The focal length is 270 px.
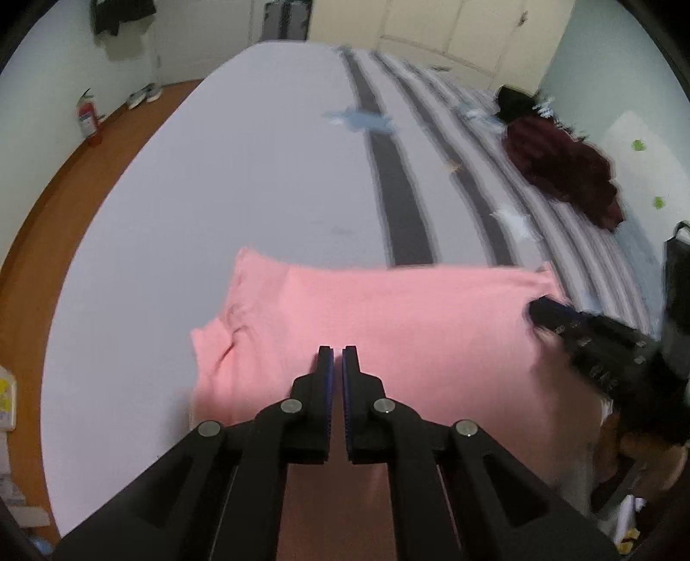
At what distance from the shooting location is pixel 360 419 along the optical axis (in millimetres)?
78

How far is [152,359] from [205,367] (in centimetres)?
5.2

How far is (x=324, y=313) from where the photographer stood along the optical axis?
16.8 cm

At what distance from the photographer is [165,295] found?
0.560 feet

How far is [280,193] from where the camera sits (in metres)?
0.24

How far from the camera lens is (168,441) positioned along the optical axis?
122 mm

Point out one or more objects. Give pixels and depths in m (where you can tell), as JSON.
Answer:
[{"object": "fire extinguisher", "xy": [89, 119]}, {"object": "dark maroon garment", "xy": [565, 173]}, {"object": "pink garment", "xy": [388, 319], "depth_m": 0.172}, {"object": "striped bed", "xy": [259, 181], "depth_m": 0.242}]

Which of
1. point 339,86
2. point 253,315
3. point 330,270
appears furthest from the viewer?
point 339,86

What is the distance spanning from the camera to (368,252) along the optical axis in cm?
21.8

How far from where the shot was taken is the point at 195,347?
144 mm

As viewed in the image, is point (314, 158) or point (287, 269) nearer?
point (287, 269)

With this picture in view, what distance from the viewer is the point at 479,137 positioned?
427 millimetres

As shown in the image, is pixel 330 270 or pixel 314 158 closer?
pixel 330 270

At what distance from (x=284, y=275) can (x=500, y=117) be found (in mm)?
718

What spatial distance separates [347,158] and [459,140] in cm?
25.7

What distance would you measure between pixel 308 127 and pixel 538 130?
433 mm

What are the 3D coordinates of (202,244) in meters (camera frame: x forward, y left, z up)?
(0.197, 0.112, 0.033)

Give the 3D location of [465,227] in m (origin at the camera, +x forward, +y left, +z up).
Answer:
(0.259, -0.136, 0.061)
